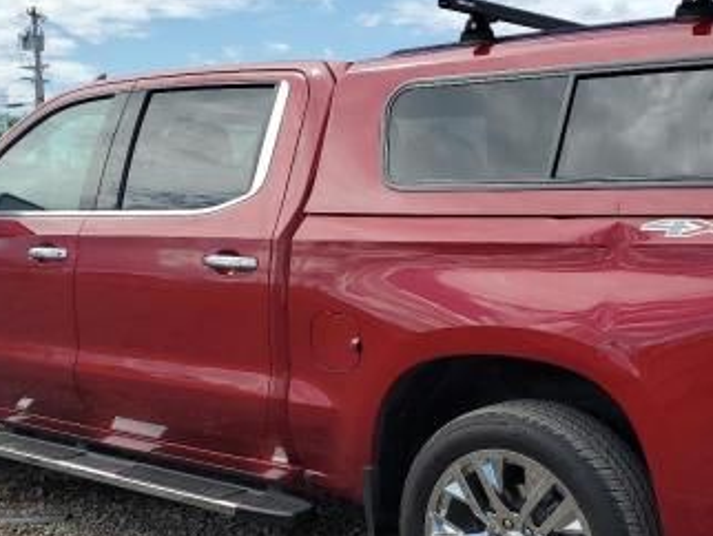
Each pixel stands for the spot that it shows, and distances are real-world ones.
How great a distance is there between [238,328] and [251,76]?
943 millimetres

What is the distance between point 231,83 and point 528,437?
185 cm

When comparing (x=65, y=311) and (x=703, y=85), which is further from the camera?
(x=65, y=311)

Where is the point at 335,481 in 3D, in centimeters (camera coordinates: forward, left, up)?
(363, 7, -71)

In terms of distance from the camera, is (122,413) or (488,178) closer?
(488,178)

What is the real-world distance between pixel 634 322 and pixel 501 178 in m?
0.67

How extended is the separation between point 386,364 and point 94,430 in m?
1.60

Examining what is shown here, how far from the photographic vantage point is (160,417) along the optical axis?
4146 millimetres

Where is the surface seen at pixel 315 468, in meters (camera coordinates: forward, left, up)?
(3.70, 0.14, -0.68)

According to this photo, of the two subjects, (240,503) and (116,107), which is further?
(116,107)

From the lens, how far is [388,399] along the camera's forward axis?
135 inches

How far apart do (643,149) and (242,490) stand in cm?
182

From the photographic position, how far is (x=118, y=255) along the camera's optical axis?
419cm

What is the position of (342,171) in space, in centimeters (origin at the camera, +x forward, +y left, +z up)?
(367, 4, 31)

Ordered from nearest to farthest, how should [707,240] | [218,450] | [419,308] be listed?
[707,240]
[419,308]
[218,450]

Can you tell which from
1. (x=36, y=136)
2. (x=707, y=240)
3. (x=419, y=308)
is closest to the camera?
(x=707, y=240)

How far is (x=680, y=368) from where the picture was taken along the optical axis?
2.75 meters

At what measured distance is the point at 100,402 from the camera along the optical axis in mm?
4375

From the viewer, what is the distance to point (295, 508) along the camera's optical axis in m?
3.61

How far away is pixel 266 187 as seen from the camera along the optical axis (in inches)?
150

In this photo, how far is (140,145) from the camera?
4.37m

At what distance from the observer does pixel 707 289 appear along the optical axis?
2718 mm

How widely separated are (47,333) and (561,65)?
2427mm
